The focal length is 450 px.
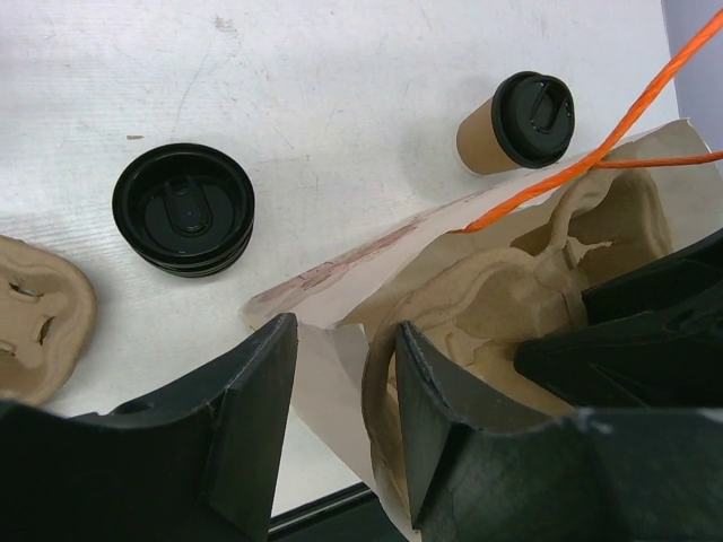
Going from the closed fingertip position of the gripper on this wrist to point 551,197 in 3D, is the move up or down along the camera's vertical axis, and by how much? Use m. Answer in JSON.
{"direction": "up", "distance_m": 0.050}

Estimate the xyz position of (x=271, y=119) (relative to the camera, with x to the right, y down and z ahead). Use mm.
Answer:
(-80, -143, 405)

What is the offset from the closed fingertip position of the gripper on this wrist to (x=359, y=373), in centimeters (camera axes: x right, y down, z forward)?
(0.5, 1.6, 0.1)

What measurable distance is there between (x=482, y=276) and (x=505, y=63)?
0.43 metres

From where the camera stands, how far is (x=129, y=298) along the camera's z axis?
1.170 feet

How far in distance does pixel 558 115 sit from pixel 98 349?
44.1 centimetres

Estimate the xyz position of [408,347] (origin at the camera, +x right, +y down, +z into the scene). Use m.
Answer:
(0.013, 0.018, 0.114)

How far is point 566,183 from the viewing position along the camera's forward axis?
18.8 cm

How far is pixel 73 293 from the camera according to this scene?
297 millimetres

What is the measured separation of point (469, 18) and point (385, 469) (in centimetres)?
50.5

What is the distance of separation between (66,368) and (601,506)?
1.095ft

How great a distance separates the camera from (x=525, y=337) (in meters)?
0.20

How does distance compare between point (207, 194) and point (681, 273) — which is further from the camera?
point (207, 194)

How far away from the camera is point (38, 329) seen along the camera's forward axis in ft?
1.03

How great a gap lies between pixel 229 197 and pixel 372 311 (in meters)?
0.20

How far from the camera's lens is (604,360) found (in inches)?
6.51

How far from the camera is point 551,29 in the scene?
0.54 meters

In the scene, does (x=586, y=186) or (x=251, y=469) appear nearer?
(x=251, y=469)

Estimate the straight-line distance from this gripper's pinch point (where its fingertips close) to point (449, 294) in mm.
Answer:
41

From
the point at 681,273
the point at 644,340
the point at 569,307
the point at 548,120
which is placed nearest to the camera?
the point at 644,340

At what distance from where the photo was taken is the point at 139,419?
0.203ft

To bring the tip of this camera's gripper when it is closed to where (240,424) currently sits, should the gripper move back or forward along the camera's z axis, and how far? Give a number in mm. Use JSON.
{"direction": "back", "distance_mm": 65}

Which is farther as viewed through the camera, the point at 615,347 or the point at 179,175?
the point at 179,175

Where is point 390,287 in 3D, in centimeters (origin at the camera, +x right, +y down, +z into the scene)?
(1.1, 0.4, 15.8)

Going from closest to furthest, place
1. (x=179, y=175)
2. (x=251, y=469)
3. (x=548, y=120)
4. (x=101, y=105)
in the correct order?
1. (x=251, y=469)
2. (x=179, y=175)
3. (x=101, y=105)
4. (x=548, y=120)

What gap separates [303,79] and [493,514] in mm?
429

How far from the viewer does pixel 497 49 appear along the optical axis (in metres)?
0.51
